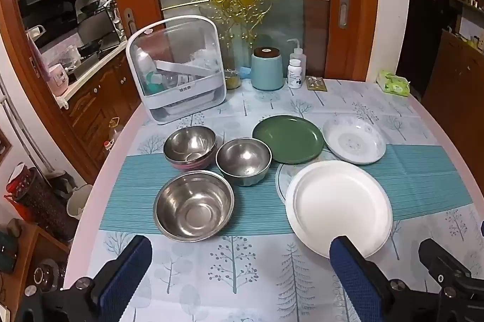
If a robot told to pick up whichever of the white pill bottle located at (295,73) or the green wipes pack located at (394,83) is on the left grabbed the wrong one, which did it grab?
The green wipes pack.
Looking at a transparency of this image from its reverse side, is the green wipes pack located at (394,83) to the right or left?
Left.
